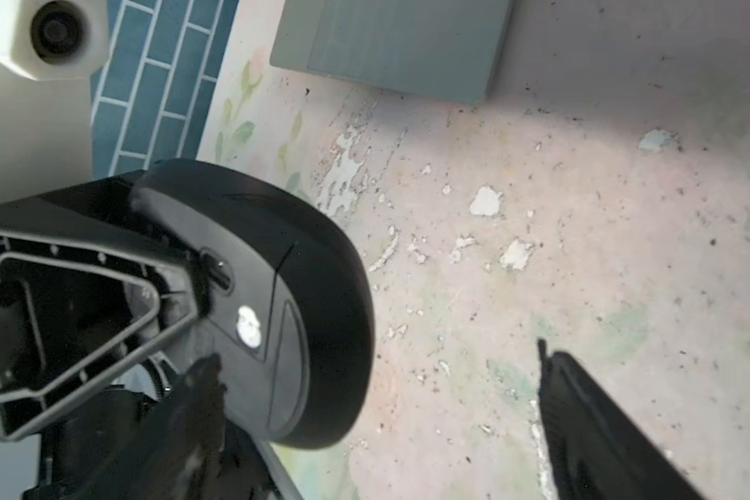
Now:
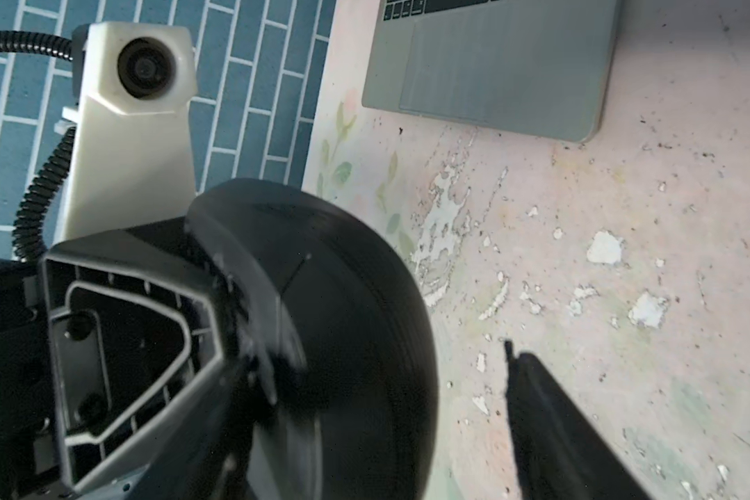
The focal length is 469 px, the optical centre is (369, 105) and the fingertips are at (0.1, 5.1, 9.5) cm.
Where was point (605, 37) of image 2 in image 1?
[503, 11]
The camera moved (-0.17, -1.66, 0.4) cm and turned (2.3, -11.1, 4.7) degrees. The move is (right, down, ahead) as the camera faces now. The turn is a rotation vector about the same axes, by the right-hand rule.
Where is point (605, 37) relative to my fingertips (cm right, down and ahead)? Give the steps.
In image 1: (503, 11)
Lens distortion: small, but non-square pixels can throw off triangulation
Depth ≈ 27.8 cm
Right of the camera ≈ 14.0 cm
Down from the camera ≈ -3.8 cm
Offset = (right, down, depth) - fingertips = (14.0, -3.8, 27.8) - (0.1, 5.1, 9.5) = (13.9, -8.9, 18.3) cm
If I closed now, would that point be between the fingertips? no
